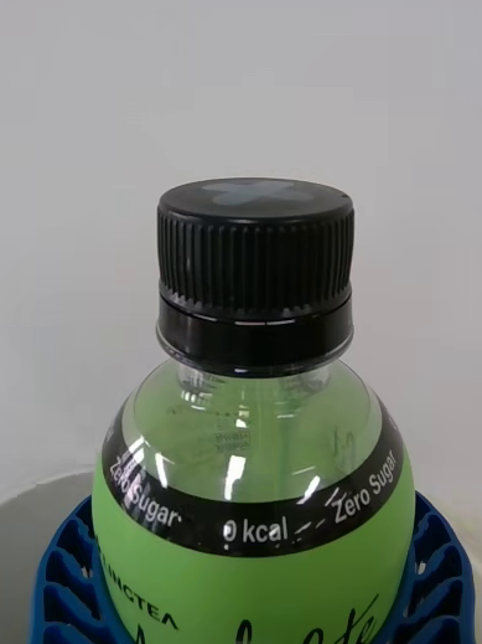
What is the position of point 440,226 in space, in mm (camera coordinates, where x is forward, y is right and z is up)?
(294, 121, 58)

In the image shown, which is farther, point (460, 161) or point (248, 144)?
point (248, 144)

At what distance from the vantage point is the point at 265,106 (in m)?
0.31

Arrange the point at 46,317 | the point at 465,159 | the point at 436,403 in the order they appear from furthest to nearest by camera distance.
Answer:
the point at 46,317
the point at 436,403
the point at 465,159

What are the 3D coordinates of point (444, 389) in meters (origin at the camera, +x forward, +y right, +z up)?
(0.313, 0.132, -0.044)

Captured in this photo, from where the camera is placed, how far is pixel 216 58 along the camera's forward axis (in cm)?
31.3

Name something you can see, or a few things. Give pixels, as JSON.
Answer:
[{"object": "bottle", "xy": [254, 524]}, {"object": "black cap", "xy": [257, 258]}]

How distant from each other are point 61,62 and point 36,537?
385mm

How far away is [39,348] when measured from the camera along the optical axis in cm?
40.7

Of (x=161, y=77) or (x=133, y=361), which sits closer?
(x=161, y=77)

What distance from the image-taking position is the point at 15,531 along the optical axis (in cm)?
41.7

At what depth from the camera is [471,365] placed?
30.4 cm

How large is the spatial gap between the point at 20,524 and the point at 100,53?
0.38 m

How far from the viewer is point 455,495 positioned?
1.107 ft

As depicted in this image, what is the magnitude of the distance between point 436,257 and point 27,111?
0.30 meters

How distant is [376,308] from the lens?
0.32 meters

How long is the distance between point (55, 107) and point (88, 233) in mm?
91

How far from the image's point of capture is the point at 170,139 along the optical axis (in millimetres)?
335
